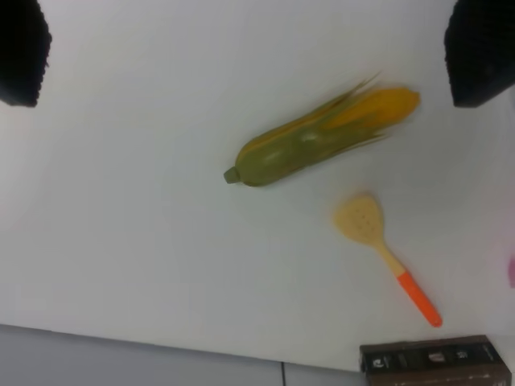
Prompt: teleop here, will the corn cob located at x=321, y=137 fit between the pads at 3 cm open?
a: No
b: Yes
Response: a

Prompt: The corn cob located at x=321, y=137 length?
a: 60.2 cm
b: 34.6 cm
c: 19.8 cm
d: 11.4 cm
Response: c

